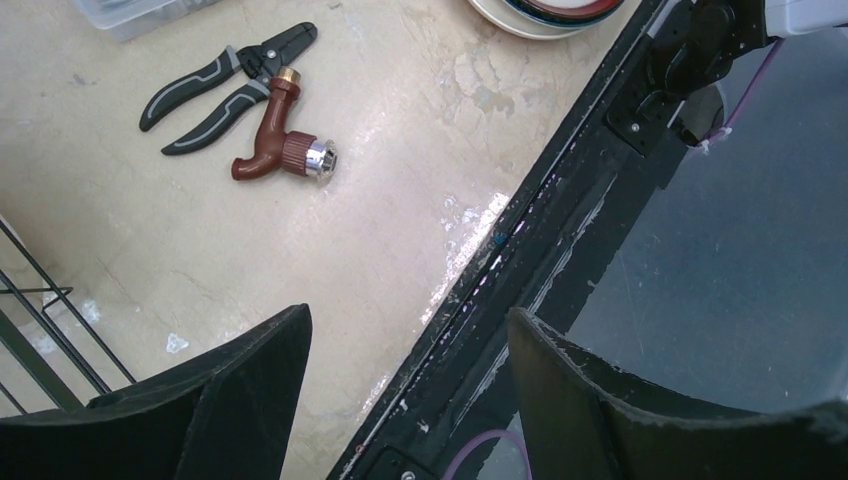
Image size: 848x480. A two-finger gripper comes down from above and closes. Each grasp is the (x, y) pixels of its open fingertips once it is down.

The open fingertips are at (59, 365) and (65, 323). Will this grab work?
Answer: No

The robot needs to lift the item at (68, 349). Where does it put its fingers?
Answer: [[49, 360], [104, 337]]

